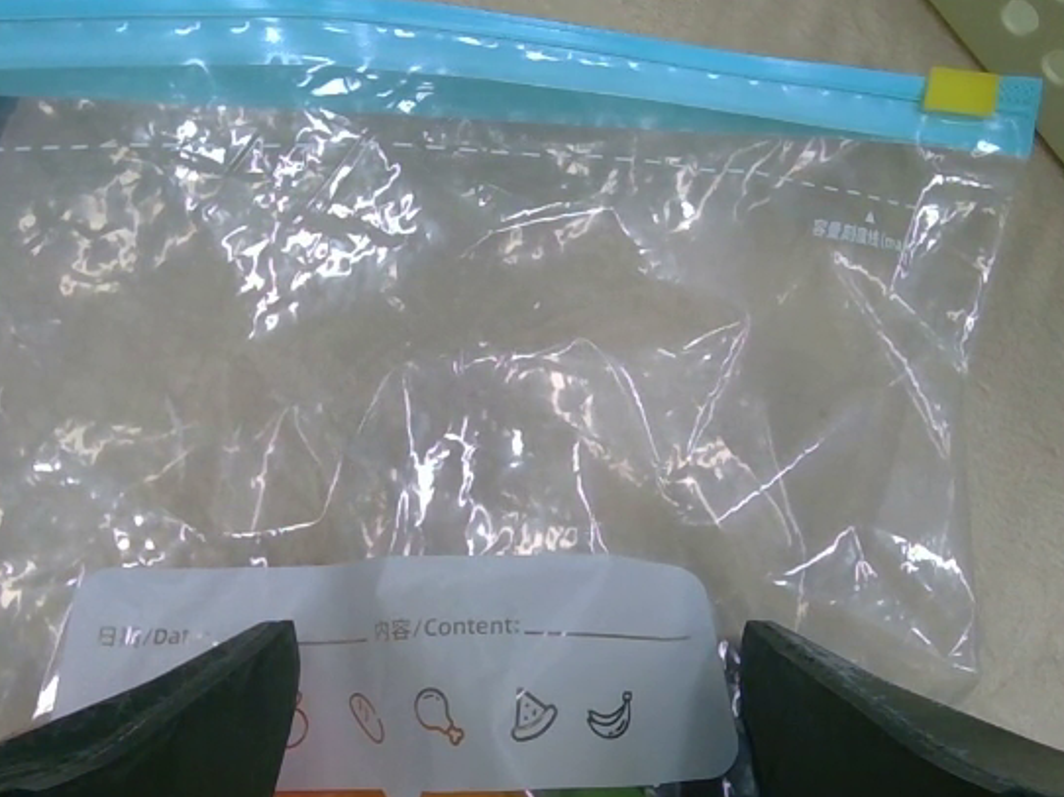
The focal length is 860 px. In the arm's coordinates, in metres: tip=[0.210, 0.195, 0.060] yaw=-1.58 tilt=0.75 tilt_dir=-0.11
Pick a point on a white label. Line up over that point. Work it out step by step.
White label: at (513, 674)
Spot straight below the gripper: (518, 631)
Error right in the picture ≈ -0.001 m
Error up in the picture ≈ -0.006 m
Picture right, in the arm's axes = (cos(yaw), sin(yaw)) = (cos(-1.58), sin(-1.58)) = (-0.009, -1.000)
Picture up, in the arm's axes = (-sin(yaw), cos(yaw)) = (1.000, -0.009)
Move = error right × picture right + error up × picture up = -0.001 × (-0.009, -1.000) + (-0.006) × (1.000, -0.009) = (-0.006, 0.001) m
New position = tip + move = (0.210, 0.195) + (-0.006, 0.001) = (0.204, 0.196) m
Length of the move = √((-0.006)² + 0.001²) = 0.006 m
Lined up before moving (within 0.02 m)? 0.006 < 0.02, so yes
